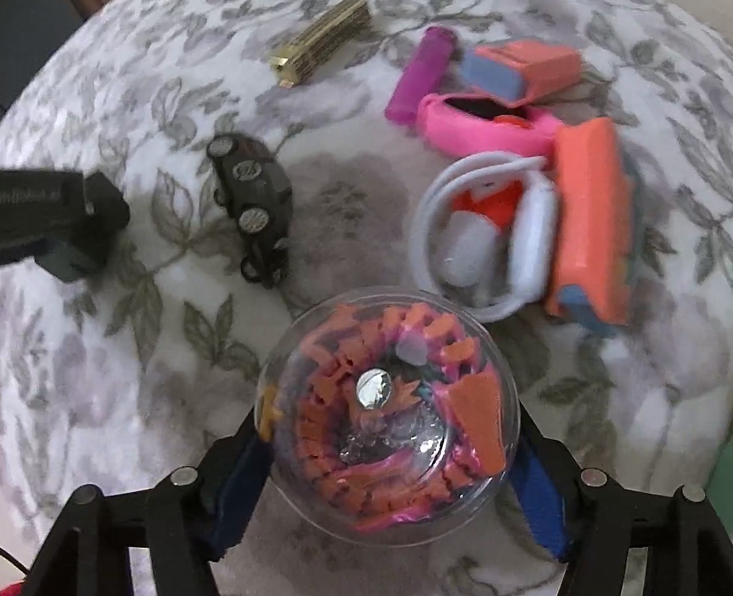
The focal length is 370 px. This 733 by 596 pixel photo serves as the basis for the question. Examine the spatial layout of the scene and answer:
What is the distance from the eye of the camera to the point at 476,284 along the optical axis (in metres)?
0.12

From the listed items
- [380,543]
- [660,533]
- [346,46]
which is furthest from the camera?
[346,46]

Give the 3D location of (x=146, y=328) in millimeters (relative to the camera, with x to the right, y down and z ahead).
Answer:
(-100, 13, 147)

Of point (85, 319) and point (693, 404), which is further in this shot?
point (85, 319)

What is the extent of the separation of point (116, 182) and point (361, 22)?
17.8 centimetres

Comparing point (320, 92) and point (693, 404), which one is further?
point (320, 92)

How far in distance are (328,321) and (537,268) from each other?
0.06 meters

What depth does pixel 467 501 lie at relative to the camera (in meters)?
0.08

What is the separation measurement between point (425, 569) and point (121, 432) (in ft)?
0.46

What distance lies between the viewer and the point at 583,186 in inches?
3.83

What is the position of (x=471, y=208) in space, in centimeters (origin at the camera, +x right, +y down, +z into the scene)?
(3.6, -3.1, 12.2)

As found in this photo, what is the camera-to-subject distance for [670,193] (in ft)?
0.41

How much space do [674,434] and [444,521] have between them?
0.10m

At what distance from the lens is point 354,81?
0.552 feet

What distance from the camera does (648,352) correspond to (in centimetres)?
10.9

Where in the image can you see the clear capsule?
[386,422]

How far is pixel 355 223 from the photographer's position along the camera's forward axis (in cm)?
14.3

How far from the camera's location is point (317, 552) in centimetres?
11.0
